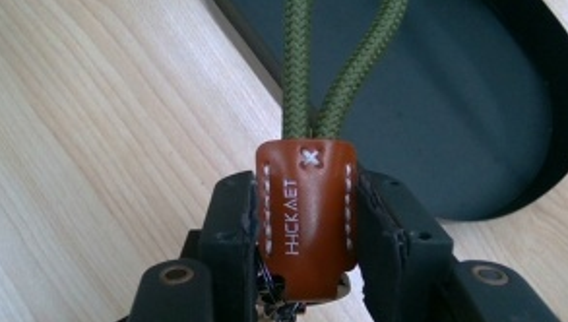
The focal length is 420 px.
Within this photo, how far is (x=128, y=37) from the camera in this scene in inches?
10.48

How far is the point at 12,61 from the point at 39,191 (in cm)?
8.5

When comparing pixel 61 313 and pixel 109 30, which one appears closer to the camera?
pixel 61 313

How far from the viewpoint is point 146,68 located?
26.3 cm

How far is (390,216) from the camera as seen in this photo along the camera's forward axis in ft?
0.28

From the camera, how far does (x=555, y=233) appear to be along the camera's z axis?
260mm

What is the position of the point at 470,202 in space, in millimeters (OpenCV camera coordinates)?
(113, 25, 258)

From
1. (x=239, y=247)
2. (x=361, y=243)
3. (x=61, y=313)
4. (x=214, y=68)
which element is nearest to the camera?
(x=239, y=247)

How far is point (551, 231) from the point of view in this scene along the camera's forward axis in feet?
0.85

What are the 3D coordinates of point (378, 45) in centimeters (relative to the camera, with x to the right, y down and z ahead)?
(2.4, -3.0, 11.1)

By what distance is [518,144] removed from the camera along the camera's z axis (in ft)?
0.88

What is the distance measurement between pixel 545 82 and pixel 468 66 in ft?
0.16

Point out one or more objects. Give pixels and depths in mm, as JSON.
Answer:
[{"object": "black oval tray", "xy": [483, 96], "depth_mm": 274}]

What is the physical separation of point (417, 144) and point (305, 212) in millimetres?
187

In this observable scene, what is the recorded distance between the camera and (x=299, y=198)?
0.10 meters

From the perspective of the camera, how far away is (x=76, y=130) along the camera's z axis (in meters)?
0.25

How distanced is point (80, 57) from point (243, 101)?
105 mm

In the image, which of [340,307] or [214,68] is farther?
[214,68]
